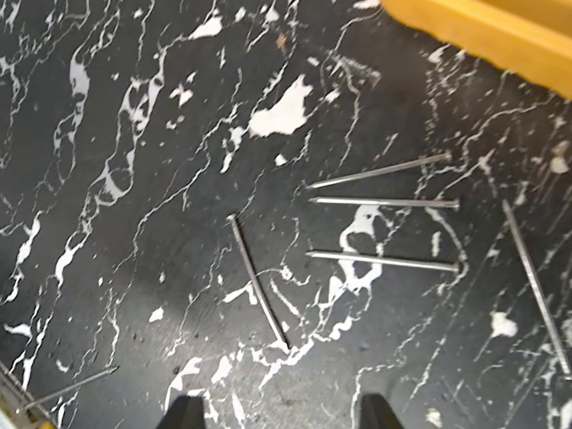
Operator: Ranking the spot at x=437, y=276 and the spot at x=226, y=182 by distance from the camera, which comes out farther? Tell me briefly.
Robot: the spot at x=226, y=182
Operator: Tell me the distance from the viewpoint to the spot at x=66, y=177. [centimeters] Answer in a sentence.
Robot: It's about 29.7 cm away.
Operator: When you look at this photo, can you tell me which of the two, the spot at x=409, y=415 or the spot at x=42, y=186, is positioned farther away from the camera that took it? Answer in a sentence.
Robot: The spot at x=42, y=186, it's more distant.
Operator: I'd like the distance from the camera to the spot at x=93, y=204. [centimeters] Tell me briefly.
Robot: About 28.9 cm from the camera.
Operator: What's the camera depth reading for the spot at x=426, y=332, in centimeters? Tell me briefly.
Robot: Estimated at 22.6 cm.
